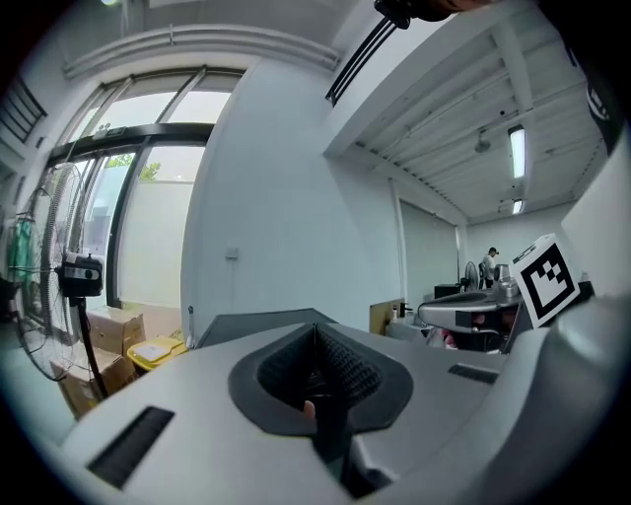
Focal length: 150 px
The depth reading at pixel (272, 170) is 1.36 metres.
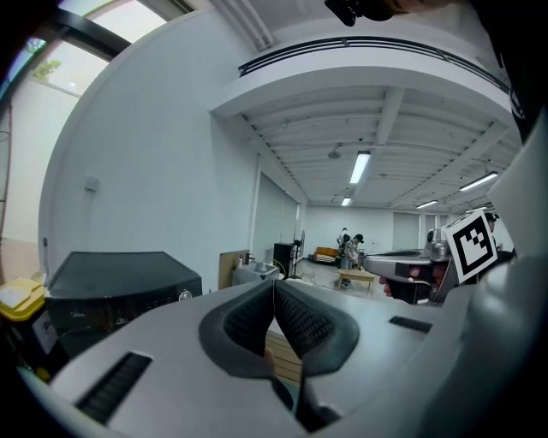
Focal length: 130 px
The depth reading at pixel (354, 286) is 3.02 metres.
